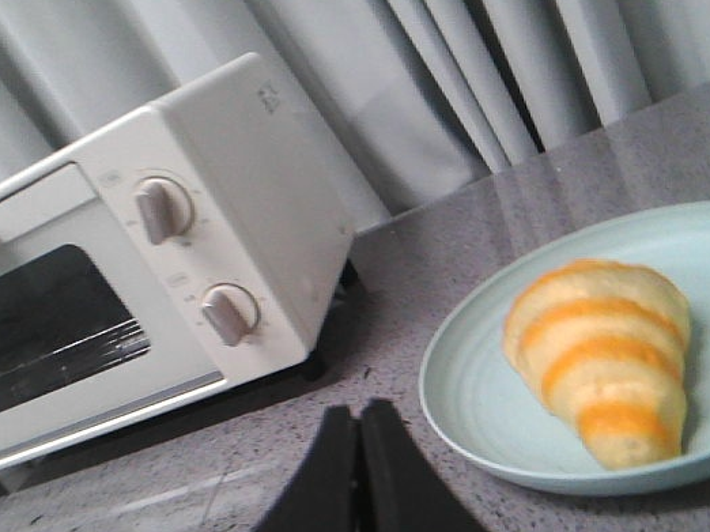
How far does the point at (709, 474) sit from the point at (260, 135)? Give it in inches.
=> Close to 13.9 inches.
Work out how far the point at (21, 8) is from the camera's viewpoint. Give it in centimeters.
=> It's 67.9 centimeters away.
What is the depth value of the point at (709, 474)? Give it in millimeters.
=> Close to 223 millimeters.
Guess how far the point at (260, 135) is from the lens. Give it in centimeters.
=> That's 47.5 centimeters.
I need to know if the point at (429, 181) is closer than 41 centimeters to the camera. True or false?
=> False.
